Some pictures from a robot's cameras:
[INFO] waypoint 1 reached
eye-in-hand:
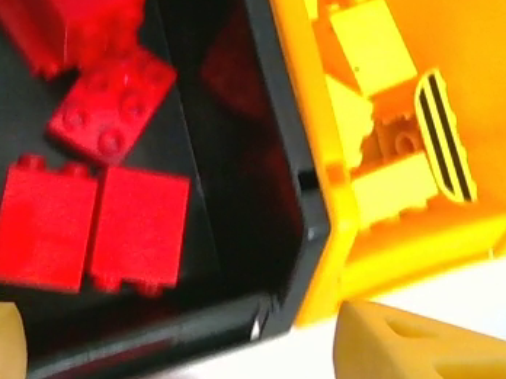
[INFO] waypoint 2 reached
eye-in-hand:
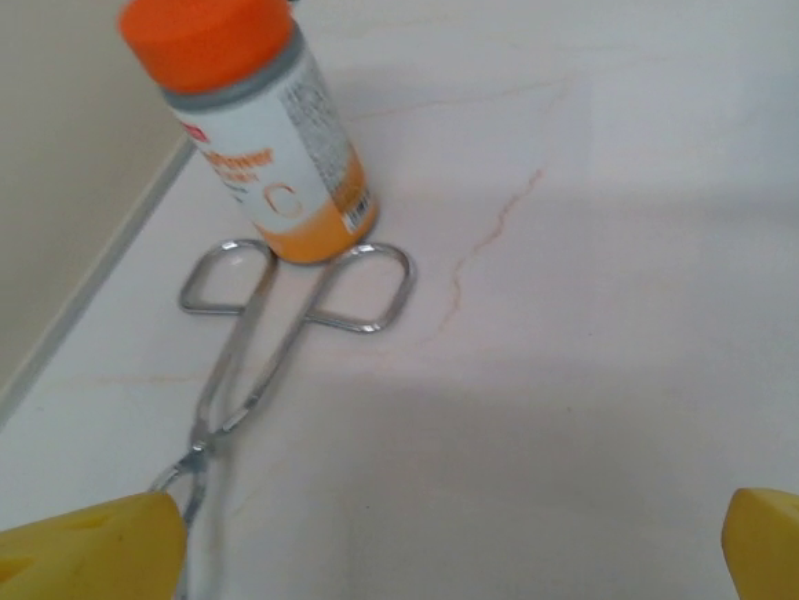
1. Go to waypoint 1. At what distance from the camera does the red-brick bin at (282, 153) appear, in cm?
18.0 cm.
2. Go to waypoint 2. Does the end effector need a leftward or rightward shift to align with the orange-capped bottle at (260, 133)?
Left.
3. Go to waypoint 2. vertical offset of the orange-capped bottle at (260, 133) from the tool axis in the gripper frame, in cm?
Up 4.8 cm.
